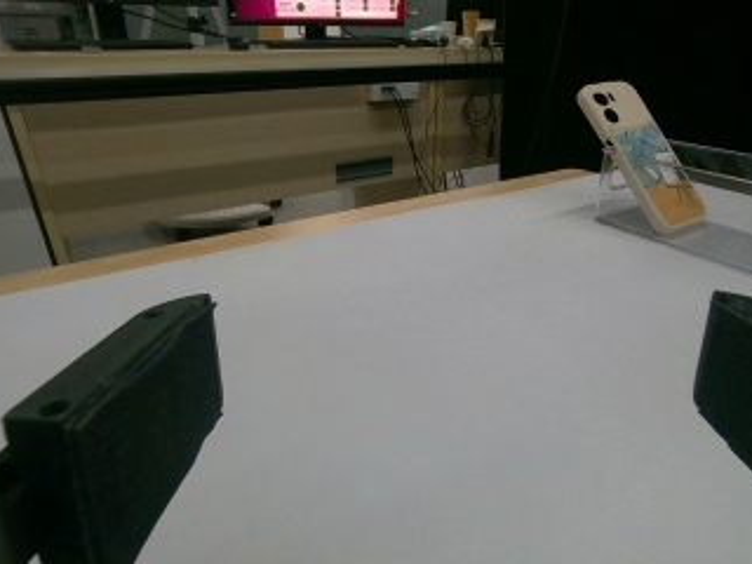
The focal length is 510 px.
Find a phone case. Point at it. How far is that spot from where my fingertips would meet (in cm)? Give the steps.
Where the fingertips would meet: at (446, 315), depth ~ 11.4 cm
Phone case: at (612, 102), depth ~ 51.2 cm
Ahead = object depth - fingertip depth = 51.2 - 11.4 = 39.8 cm
Right of the fingertips ~ 20.1 cm
Down from the fingertips ~ -18.9 cm
Distance = sqrt(ahead**2 + right**2 + down**2) = sqrt(39.8**2 + 20.1**2 + (-18.9)**2) = 48.4 cm
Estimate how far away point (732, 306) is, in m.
0.085
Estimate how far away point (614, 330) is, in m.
0.330
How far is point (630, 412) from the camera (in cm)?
25.9
